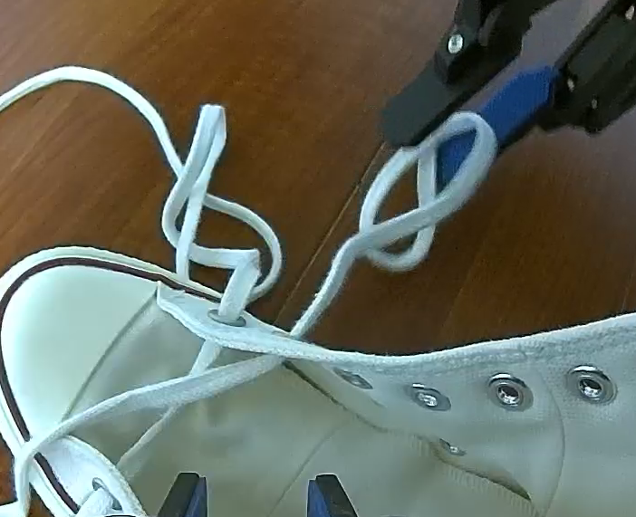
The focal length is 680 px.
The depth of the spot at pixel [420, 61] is 32.1 cm.
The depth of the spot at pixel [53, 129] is 29.0 cm.
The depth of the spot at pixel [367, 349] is 25.0 cm.
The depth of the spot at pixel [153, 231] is 26.7 cm.
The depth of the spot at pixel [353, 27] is 33.0 cm.
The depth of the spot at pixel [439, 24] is 33.5 cm.
